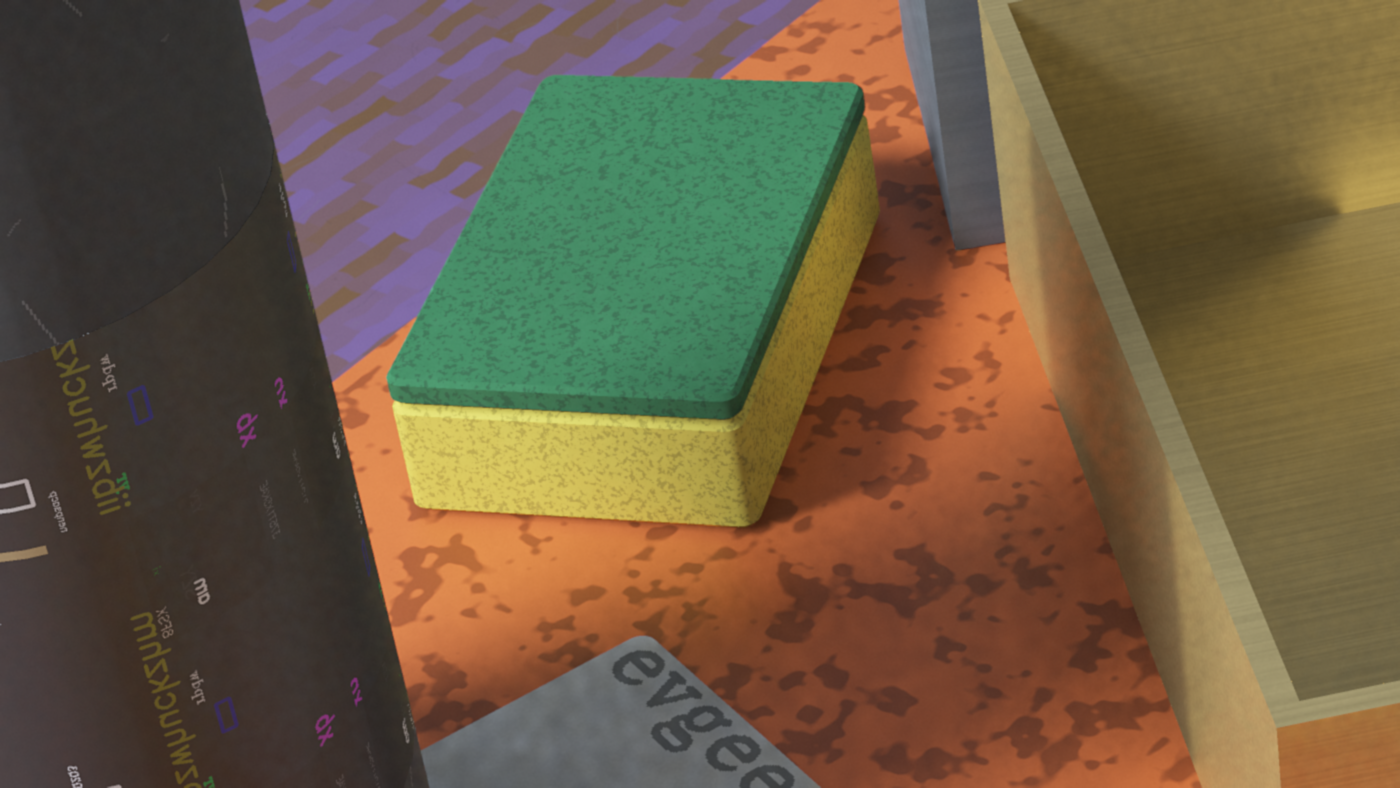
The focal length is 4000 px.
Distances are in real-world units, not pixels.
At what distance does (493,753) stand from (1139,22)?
0.191 meters

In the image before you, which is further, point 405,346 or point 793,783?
point 405,346

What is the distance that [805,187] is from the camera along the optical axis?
0.785 meters

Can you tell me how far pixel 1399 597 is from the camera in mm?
708

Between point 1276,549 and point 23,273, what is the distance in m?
0.266

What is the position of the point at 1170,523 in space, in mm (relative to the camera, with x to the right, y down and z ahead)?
(77, 21, 656)

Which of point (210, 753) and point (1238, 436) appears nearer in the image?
point (210, 753)

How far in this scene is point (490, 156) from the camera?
7.094ft

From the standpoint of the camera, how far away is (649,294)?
0.763 m

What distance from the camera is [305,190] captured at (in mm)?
2161

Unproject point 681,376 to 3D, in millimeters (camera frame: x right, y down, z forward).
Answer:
(-3, -3, 741)

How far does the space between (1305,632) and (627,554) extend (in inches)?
5.13

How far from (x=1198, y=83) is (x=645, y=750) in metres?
0.179

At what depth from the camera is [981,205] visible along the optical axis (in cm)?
81.1

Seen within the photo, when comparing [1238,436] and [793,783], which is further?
[1238,436]

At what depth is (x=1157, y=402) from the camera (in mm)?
658

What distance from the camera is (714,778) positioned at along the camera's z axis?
698 millimetres

